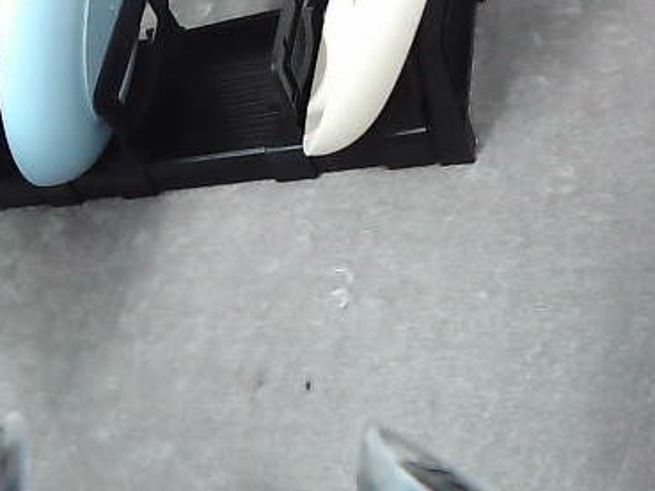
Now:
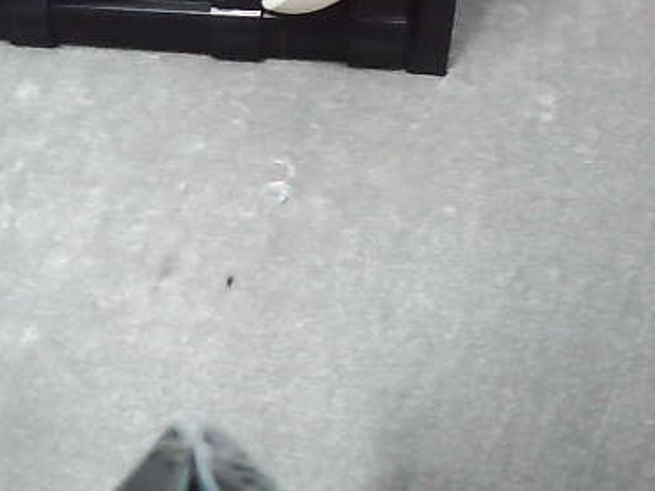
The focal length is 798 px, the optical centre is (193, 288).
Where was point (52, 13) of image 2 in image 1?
[148, 173]
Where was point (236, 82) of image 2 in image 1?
[300, 200]
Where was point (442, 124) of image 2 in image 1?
[473, 212]
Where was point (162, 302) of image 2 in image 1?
[259, 410]
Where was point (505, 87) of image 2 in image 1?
[527, 165]
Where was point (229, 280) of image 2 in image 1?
[308, 385]
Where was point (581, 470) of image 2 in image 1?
out of view
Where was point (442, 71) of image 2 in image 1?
[471, 159]
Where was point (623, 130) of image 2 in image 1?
[638, 190]
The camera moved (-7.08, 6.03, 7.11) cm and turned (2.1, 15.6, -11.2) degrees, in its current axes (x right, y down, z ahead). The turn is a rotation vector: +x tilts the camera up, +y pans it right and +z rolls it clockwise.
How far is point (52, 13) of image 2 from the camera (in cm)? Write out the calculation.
Same point in image 1: (148, 173)
Lens distortion: small
Without the rotation = (148, 173) rotated by (-2.1, -15.6, 11.2) degrees = (-55, 169)
Disparity in y = 169 - 13 = 156 px
Pixels from centre = 169 - 288 = -119 px
Depth = (focal length · move down - pixels from centre · move ahead) / disparity = (798 · 6.03 - (-119) · 7.11) / 156 = (4811.94 - (-846.09)) / 156 = 5658.03 / 156 = 36.3 cm
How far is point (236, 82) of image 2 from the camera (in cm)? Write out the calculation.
Same point in image 1: (300, 200)
Lens distortion: small
Without the rotation = (300, 200) rotated by (-2.1, -15.6, 11.2) degrees = (95, 231)
Disparity in y = 231 - 82 = 149 px
Pixels from centre = 231 - 288 = -57 px
Depth = (focal length · move down - pixels from centre · move ahead) / disparity = (798 · 6.03 - (-57) · 7.11) / 149 = (4811.94 - (-405.27)) / 149 = 5217.21 / 149 = 35.0 cm
